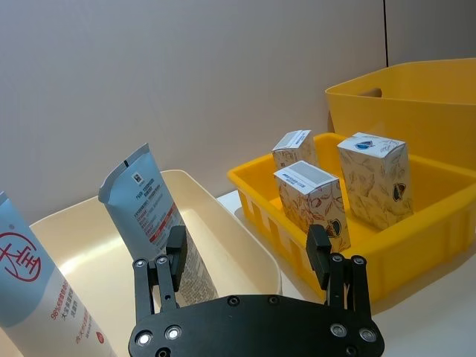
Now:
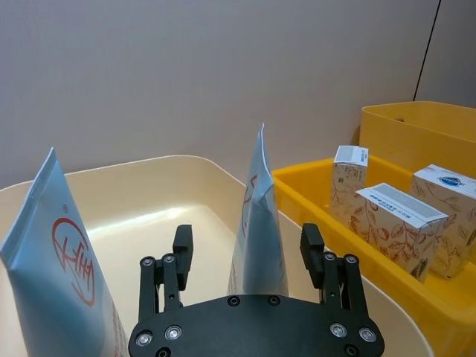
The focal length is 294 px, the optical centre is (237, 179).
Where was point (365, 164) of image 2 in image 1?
[297, 146]
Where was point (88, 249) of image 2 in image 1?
[36, 250]
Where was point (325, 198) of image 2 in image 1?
hidden
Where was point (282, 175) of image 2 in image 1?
[241, 170]
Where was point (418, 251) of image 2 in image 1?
[319, 214]
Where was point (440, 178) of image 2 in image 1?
[356, 145]
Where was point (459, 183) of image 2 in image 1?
[370, 145]
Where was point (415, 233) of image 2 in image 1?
[305, 199]
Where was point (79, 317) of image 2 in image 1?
[13, 286]
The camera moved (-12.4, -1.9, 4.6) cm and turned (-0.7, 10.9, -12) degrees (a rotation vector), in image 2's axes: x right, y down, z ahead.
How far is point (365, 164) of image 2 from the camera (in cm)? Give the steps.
Same point in image 1: (297, 146)
Lens distortion: small
Corrected for the turn = (297, 146) rotated by (0.7, -10.9, 12) degrees = (246, 150)
Disparity in x = 246 − 365 = -119 px
Pixels from centre = 246 − 237 = 9 px
Depth = (focal length × move right − pixels from centre × move ahead) ÷ disparity = (294 × (-12.4) − 9 × 4.6) ÷ (-119) = (-3645.6 − 41.4) ÷ (-119) = -3687 ÷ (-119) = 31.0 cm
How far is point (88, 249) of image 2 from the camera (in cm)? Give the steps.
Same point in image 1: (36, 250)
Lens distortion: small
Corrected for the turn = (36, 250) rotated by (0.7, -10.9, 12) degrees = (-72, 201)
Disparity in x = -72 − 88 = -160 px
Pixels from centre = -72 − 237 = -309 px
Depth = (focal length × move right − pixels from centre × move ahead) ÷ disparity = (294 × (-12.4) − (-309) × 4.6) ÷ (-160) = (-3645.6 − (-1421.4)) ÷ (-160) = -2224.2 ÷ (-160) = 13.9 cm
